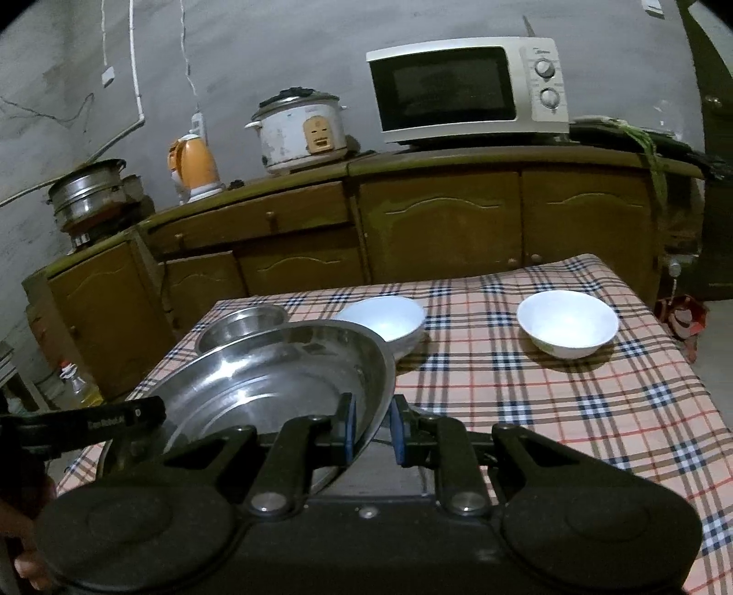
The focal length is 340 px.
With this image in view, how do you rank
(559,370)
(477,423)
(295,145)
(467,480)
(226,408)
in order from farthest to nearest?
(295,145) > (559,370) > (477,423) > (226,408) > (467,480)

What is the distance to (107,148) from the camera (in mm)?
1301

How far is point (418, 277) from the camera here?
2.679 ft

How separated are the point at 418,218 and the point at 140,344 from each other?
106.8 cm

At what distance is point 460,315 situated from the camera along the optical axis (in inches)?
21.70

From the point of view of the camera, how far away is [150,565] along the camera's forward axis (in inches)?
1.35

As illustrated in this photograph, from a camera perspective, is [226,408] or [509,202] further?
[509,202]

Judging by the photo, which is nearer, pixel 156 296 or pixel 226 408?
pixel 226 408

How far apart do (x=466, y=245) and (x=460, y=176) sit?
158 millimetres

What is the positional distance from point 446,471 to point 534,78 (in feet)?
2.738

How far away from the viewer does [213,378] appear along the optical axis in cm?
21.9

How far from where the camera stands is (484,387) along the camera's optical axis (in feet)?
1.342

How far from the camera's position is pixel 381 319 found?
50.9 centimetres

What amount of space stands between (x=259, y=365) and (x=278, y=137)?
2.790ft

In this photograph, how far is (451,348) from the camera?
487 mm

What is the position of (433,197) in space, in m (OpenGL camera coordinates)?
(0.132, 0.285, -0.710)

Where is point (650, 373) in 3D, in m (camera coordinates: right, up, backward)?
(0.363, -0.060, -0.340)
